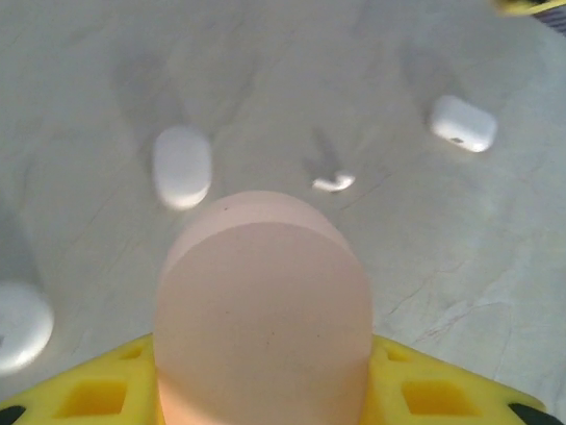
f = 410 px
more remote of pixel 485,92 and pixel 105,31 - Pixel 485,92.
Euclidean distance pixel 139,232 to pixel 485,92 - 37.4 cm.
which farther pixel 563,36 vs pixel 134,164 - Pixel 563,36.
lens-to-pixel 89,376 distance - 6.8 cm.
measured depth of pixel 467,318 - 31.1 cm.
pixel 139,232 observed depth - 28.0 cm.
